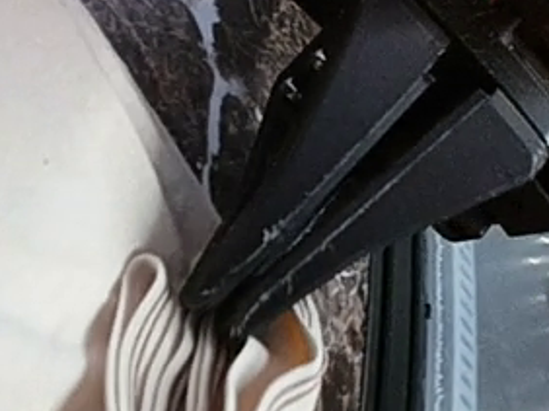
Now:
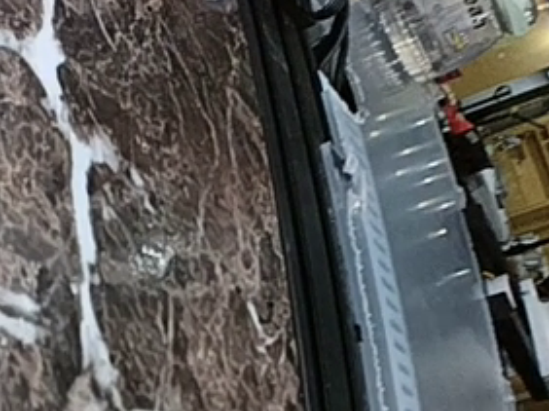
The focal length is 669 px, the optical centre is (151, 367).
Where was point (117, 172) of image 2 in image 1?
[245, 106]
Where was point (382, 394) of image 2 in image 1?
[439, 364]
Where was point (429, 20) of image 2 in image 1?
out of view
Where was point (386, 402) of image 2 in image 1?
[442, 372]
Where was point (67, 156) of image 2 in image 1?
[210, 82]
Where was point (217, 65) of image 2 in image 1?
hidden
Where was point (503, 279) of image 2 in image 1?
out of view
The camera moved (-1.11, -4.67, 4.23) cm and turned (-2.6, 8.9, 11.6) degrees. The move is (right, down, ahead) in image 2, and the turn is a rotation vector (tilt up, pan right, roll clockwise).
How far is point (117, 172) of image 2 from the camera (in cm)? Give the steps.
Match in image 1: (245, 106)
Lens distortion: too large to triangulate
Depth by eye ≈ 15.6 cm
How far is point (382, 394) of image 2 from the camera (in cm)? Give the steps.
Match in image 1: (439, 364)
Lens distortion: too large to triangulate
Depth by eye ≈ 25.6 cm
